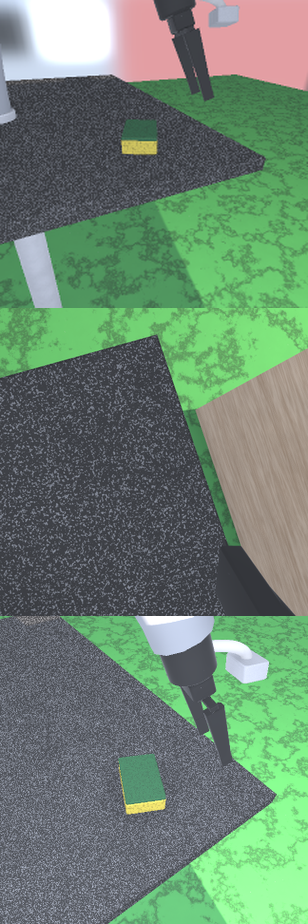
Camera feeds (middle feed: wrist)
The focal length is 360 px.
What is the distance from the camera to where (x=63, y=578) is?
0.683ft

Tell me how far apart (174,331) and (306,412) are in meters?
0.570

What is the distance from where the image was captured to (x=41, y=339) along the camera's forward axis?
3.280ft

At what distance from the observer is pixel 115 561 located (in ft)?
0.711

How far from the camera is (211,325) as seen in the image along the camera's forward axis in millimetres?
1134

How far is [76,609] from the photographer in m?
0.209

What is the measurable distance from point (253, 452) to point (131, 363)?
0.699 meters

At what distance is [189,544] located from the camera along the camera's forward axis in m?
0.229

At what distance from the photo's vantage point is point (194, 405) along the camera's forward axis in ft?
3.625

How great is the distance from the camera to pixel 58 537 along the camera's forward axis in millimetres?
209

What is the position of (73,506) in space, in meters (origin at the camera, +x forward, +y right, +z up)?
(0.212, -0.048, -0.027)

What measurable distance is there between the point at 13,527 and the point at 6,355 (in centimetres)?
90.3

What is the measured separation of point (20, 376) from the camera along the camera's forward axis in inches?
8.21

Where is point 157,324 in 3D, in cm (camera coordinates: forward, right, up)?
(109.0, 1.0, 41.5)

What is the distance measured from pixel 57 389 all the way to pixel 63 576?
11.2 centimetres

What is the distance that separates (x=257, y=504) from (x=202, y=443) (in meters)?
0.258

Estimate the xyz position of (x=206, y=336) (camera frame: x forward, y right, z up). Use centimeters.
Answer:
(112.8, 16.1, 38.6)
